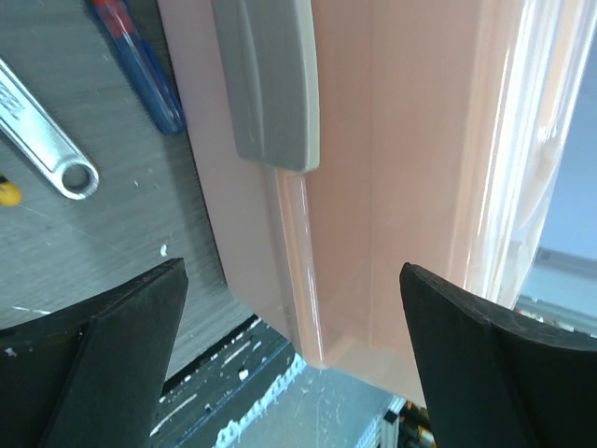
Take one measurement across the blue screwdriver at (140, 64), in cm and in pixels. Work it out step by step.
Real size: about 2.1 cm
Edge pixels: (124, 73), (155, 56)
Size in the image = sqrt((155 - 124)^2 + (73 - 56)^2) = 35 px
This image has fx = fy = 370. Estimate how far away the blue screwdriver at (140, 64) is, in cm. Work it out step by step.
Depth = focal length * real size / size in the image = 370 * 2.1 / 35 = 22.2 cm
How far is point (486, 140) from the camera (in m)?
0.158
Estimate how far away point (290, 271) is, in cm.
22.5
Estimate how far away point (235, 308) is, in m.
0.357
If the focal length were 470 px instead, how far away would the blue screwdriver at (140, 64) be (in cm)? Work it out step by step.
Depth = focal length * real size / size in the image = 470 * 2.1 / 35 = 28.2 cm
